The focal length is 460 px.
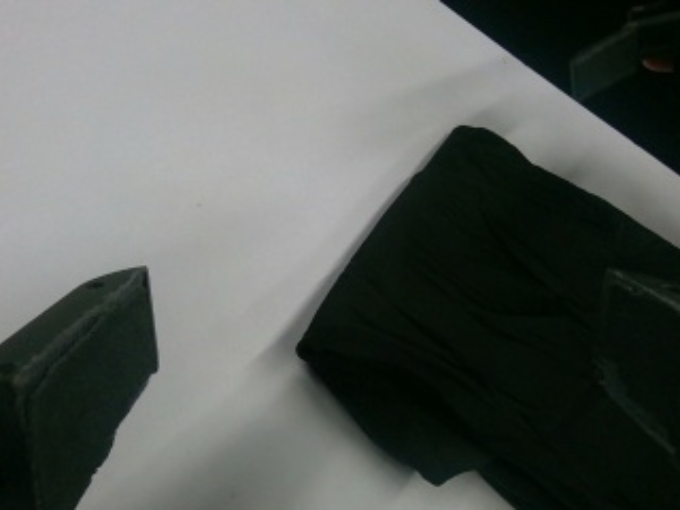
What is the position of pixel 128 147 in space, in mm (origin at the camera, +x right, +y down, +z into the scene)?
(-85, -43, 182)

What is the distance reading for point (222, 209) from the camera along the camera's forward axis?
183 millimetres

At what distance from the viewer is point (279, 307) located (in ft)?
0.540

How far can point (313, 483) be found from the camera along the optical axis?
0.131m

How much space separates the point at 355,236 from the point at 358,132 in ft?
0.260

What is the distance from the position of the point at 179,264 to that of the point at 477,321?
0.390ft

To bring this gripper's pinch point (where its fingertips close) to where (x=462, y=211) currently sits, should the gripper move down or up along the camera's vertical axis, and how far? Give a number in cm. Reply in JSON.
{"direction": "up", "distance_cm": 3.0}

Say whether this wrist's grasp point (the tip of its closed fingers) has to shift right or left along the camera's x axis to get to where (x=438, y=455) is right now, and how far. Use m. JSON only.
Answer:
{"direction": "right", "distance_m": 0.023}

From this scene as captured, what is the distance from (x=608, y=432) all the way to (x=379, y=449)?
99 mm

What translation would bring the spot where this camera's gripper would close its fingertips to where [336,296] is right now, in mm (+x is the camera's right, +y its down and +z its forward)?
(-9, 7, 52)

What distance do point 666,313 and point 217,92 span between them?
210mm

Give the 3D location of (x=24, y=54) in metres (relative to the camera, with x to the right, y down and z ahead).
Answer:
(-0.131, -0.083, 0.187)

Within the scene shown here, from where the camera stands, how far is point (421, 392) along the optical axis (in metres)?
0.155

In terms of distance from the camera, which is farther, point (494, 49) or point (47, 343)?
point (494, 49)

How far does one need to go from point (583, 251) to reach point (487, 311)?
0.094m

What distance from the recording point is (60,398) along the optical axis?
61mm

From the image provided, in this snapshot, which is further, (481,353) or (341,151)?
(341,151)

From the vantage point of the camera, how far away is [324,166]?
224 mm

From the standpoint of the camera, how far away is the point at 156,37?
0.765 ft

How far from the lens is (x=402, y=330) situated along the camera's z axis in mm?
168

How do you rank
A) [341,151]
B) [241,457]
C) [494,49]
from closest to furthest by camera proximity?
[241,457] < [341,151] < [494,49]

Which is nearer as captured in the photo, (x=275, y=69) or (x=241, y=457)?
(x=241, y=457)

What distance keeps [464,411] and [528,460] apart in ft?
0.089

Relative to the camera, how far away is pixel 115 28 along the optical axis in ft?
0.740

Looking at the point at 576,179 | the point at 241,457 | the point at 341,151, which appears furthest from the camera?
the point at 576,179

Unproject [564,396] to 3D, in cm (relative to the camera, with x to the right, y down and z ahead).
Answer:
(9.0, 5.6, 18.5)

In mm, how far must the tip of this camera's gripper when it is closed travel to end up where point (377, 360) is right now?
47
